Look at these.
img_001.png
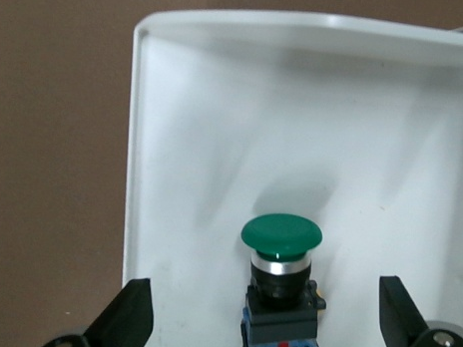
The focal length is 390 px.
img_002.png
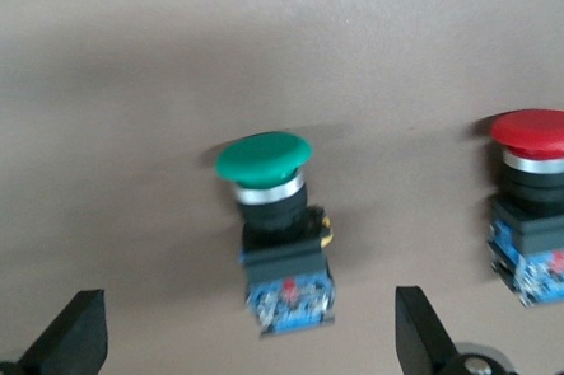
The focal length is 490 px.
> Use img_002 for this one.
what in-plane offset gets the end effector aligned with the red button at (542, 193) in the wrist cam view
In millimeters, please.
right 113; up 26
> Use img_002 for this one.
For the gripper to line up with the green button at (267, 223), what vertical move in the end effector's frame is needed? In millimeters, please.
up 16
